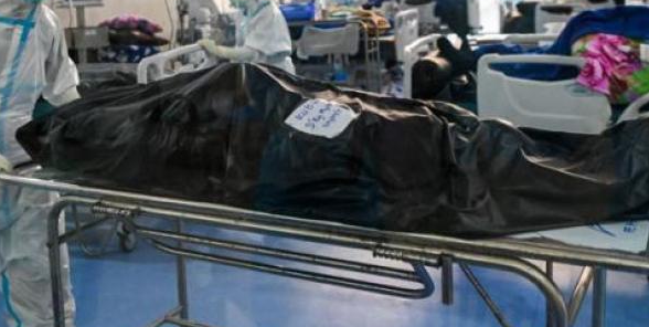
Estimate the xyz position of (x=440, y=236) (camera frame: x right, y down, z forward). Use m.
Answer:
(0.22, 0.14, 1.57)

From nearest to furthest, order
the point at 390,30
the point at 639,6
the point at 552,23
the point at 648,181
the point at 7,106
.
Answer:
the point at 648,181
the point at 7,106
the point at 639,6
the point at 552,23
the point at 390,30

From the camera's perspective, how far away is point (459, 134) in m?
1.68

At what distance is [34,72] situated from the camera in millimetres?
2546

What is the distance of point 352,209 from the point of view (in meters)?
1.66

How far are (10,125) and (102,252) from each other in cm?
169

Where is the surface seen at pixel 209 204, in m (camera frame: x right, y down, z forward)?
(-0.25, 0.09, 1.76)

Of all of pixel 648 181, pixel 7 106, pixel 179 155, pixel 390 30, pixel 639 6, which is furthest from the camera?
pixel 390 30

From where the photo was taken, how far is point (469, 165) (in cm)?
162

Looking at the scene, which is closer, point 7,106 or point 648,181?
point 648,181

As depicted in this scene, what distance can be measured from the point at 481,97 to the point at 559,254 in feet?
6.99

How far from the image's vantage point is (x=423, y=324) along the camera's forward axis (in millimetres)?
3232

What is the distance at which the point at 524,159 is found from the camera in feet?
5.36

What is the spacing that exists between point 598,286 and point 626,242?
511 millimetres

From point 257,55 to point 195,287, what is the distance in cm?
187

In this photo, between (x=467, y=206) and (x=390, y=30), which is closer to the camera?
(x=467, y=206)

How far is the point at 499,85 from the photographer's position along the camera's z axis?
3463 millimetres

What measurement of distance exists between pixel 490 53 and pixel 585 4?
2920 mm

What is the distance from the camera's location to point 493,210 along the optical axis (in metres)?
1.58

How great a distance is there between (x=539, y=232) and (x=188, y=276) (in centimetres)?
245

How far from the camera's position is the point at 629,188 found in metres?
1.56

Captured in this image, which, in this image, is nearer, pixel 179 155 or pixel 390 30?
pixel 179 155

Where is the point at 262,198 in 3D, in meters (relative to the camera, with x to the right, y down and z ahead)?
(-0.13, 0.07, 1.73)
